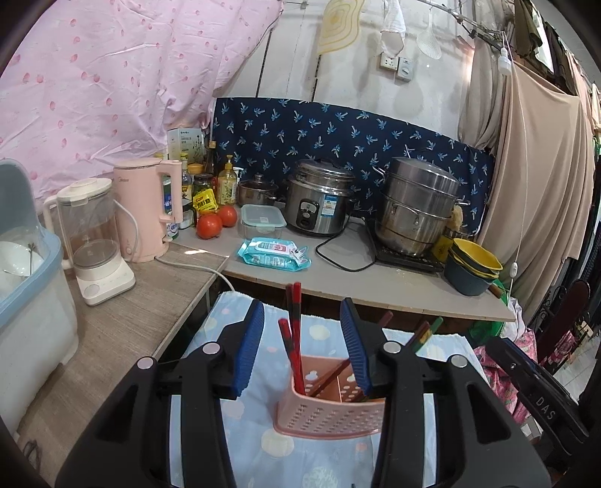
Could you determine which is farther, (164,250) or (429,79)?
(429,79)

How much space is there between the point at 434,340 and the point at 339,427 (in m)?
0.400

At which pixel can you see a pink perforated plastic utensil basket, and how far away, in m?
[331,414], 0.221 m

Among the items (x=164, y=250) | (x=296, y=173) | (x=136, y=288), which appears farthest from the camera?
(x=296, y=173)

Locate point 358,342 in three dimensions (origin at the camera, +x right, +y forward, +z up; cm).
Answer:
(2.3, 8.5, -4.0)

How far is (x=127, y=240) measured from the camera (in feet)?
1.463

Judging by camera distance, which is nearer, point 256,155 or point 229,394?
point 229,394

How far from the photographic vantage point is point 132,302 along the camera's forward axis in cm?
36.7

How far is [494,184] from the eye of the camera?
823mm

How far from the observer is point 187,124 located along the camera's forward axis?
0.854 metres

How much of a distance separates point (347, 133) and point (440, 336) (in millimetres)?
884

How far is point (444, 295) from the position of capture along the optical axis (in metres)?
0.658

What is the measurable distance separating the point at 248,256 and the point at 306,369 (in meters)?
0.415

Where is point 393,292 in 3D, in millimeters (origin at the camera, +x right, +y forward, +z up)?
(271, 635, -144)

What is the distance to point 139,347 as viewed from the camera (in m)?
0.289

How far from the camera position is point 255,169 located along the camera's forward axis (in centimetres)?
110.6

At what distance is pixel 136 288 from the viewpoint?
15.93 inches

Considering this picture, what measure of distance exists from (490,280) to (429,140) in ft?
2.240
